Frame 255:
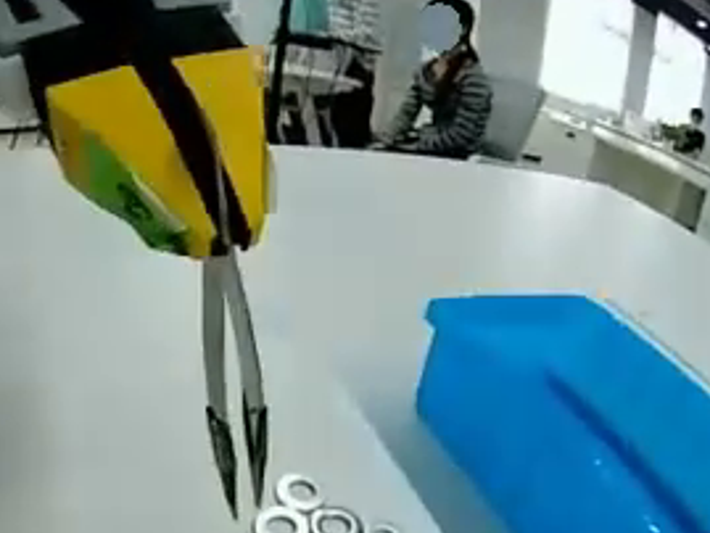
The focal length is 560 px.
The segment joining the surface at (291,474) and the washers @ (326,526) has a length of 1 in.
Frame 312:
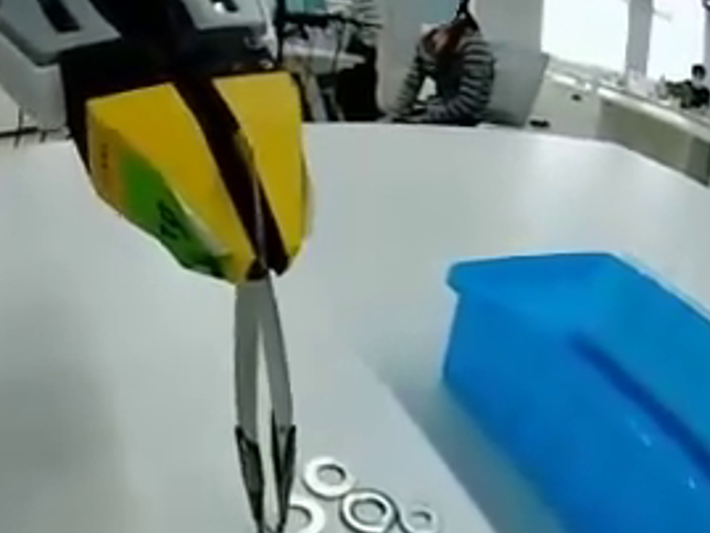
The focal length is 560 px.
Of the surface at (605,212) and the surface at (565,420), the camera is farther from the surface at (605,212).
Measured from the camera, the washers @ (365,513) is 7 in away.
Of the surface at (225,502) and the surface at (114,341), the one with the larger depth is the surface at (114,341).
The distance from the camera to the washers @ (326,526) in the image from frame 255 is 7 in.
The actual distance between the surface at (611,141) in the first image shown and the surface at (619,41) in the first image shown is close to 131 in.
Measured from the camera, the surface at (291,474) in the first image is 8 in away.
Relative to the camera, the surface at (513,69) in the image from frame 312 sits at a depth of 87 in.
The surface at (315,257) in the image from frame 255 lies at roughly 16 in from the camera.
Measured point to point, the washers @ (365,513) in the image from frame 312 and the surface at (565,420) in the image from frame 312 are 3 in apart.
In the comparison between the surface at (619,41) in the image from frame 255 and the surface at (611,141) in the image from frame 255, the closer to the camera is the surface at (611,141) in the image from frame 255.
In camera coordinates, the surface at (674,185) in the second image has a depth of 32 in.
